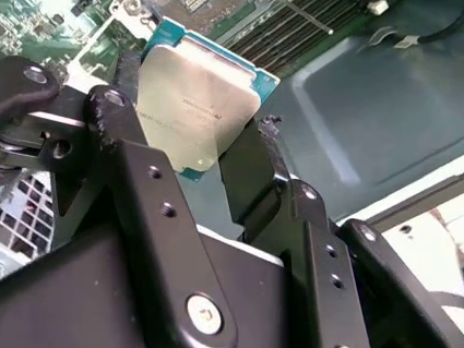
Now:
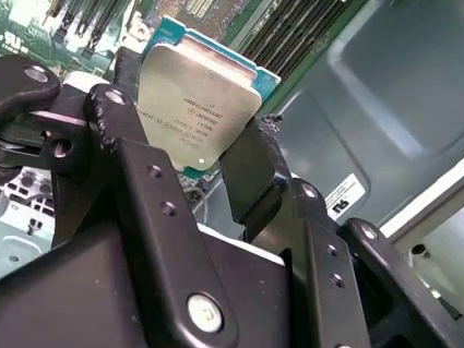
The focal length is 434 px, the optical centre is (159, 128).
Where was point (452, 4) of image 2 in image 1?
[410, 66]
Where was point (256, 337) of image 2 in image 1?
on the gripper
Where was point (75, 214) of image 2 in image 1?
on the gripper
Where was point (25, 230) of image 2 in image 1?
out of view
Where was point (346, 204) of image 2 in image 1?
hidden
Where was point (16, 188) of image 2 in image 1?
out of view
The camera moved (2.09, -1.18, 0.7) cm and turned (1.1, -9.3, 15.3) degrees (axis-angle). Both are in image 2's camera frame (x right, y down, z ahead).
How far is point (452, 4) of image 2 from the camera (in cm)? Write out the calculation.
In image 1: (410, 66)
Lens distortion: small
Corrected for the turn = (410, 66) rotated by (-1.1, 9.3, -15.3) degrees = (484, -13)
Parallax in x = 484 − 452 = 32 px
Pixels from centre = 484 − 159 = 325 px
Depth = (focal length × move right − pixels from centre × move ahead) / parallax = (434 × 2.09 − 325 × 0.7) / 32 = (907.06 − 227.5) / 32 = 679.56 / 32 = 21.2 cm
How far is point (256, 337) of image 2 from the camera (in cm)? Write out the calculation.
In image 1: it moves with the camera, so can't triangulate
Depth by eye ≈ 7.1 cm
